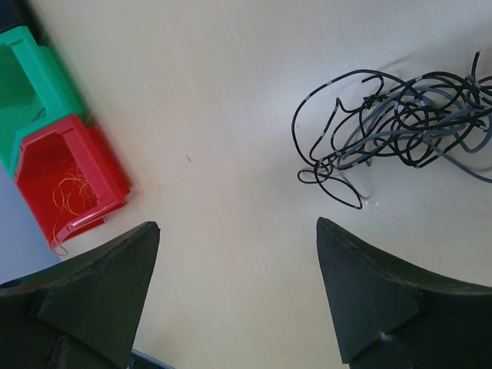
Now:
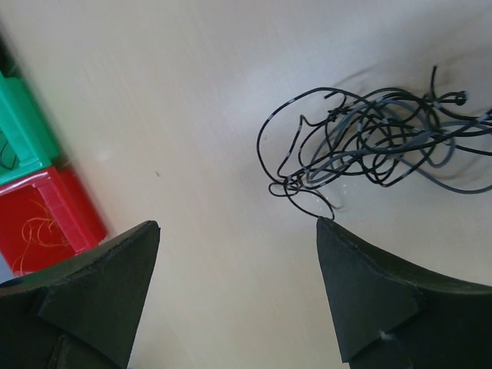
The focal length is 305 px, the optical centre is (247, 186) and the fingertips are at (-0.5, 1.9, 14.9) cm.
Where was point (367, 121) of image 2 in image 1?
[403, 108]
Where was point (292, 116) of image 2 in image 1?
[328, 104]
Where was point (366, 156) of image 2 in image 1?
[400, 139]
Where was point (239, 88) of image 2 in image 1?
[277, 74]
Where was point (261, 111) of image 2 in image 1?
[297, 97]
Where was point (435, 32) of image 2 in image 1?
[479, 19]
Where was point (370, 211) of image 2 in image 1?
[399, 198]
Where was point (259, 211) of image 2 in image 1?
[287, 197]
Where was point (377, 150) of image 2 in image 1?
[414, 128]
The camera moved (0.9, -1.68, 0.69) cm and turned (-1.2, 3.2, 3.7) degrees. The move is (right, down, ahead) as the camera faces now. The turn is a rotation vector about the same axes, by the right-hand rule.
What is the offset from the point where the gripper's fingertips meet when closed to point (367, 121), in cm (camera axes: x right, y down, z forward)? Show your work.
Match in image 1: (403, 108)
Lens distortion: small
Corrected for the turn = (403, 108) rotated by (1.2, -3.2, -3.7) degrees = (378, 94)
Parallax in y = 94 − 121 = -27 px
Pixels from centre = 94 − 186 = -92 px
Depth = (focal length × move down − pixels from centre × move ahead) / parallax = (305 × (-1.68) − (-92) × 0.69) / (-27) = (-512.4 − (-63.48)) / (-27) = -448.92 / (-27) = 16.6 cm
Right of the camera = (x − centre x) × depth / focal length = (367 − 247) × 16.6 / 305 = 6.5 cm
Down from the camera = (y − centre y) × depth / focal length = (121 − 186) × 16.6 / 305 = -3.5 cm
From the fingertips = (right, down, depth) − fingertips = (6.5, -3.5, 16.6) − (-0.5, 1.9, 14.9) = (7.0, -5.4, 1.7) cm
Would the fingertips close on that exact spot? no
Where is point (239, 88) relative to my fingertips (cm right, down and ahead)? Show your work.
Match in image 1: (277, 74)
Lens distortion: small
Corrected for the turn = (277, 74) rotated by (1.2, -3.2, -3.7) degrees = (253, 66)
Parallax in y = 66 − 88 = -22 px
Pixels from centre = 66 − 186 = -120 px
Depth = (focal length × move down − pixels from centre × move ahead) / parallax = (305 × (-1.68) − (-120) × 0.69) / (-22) = (-512.4 − (-82.8)) / (-22) = -429.6 / (-22) = 19.5 cm
Right of the camera = (x − centre x) × depth / focal length = (239 − 247) × 19.5 / 305 = -0.5 cm
Down from the camera = (y − centre y) × depth / focal length = (88 − 186) × 19.5 / 305 = -6.3 cm
From the fingertips = (right, down, depth) − fingertips = (-0.5, -6.3, 19.5) − (-0.5, 1.9, 14.9) = (0.0, -8.2, 4.6) cm
Would the fingertips close on that exact spot? no
